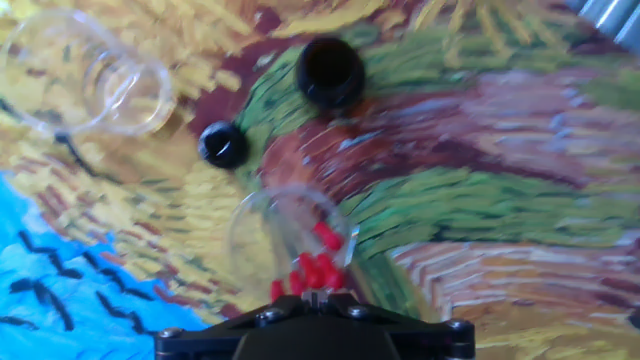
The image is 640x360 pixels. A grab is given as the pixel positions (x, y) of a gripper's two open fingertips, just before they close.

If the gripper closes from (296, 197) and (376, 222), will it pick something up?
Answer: No

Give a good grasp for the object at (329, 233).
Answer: [[319, 251], [336, 212]]

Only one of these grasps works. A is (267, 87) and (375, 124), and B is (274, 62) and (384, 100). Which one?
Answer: B

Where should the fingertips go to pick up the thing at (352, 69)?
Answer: [[283, 81], [377, 73]]

